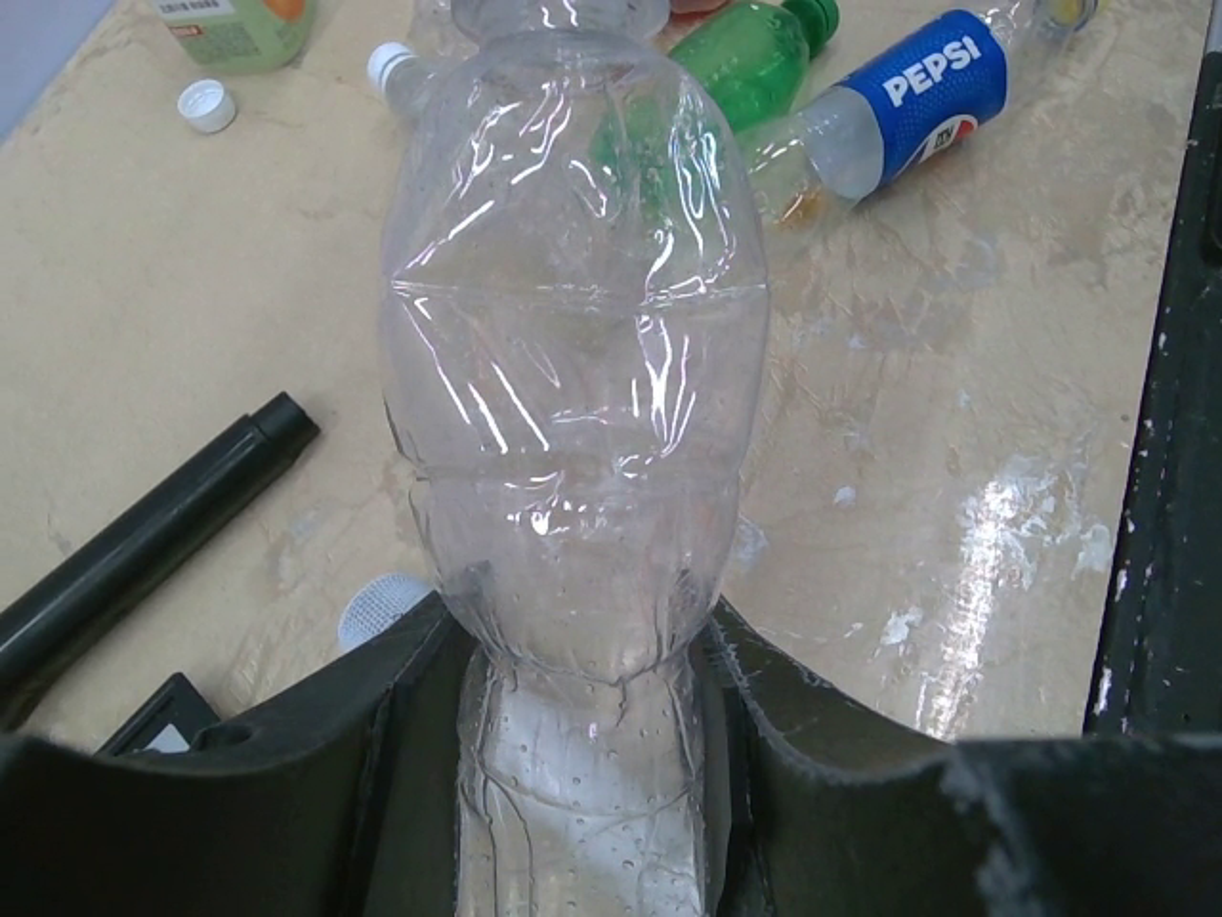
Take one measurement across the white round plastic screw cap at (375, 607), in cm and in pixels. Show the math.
True size ≈ 3.6 cm
Opposite edges: (339, 637), (413, 577)
Size in pixels = √((413 − 339)² + (637 − 577)²) = 95 px
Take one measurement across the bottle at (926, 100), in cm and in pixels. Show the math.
True size ≈ 5.2 cm
Opposite edges: (893, 47), (952, 143)
Size in pixels = √((952 − 893)² + (143 − 47)²) = 113 px
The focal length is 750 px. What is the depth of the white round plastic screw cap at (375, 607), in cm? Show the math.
Depth = focal length × true size ÷ size in pixels = 750 × 3.6 ÷ 95 = 28.4 cm
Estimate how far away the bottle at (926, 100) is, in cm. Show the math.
Depth = focal length × true size ÷ size in pixels = 750 × 5.2 ÷ 113 = 34.5 cm
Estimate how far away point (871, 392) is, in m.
0.338
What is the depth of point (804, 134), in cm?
33.2
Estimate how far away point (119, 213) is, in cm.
45.9
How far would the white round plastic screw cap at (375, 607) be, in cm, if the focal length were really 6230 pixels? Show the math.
Depth = focal length × true size ÷ size in pixels = 6230 × 3.6 ÷ 95 = 236.1 cm
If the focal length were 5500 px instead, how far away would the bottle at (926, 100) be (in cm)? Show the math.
Depth = focal length × true size ÷ size in pixels = 5500 × 5.2 ÷ 113 = 253.1 cm
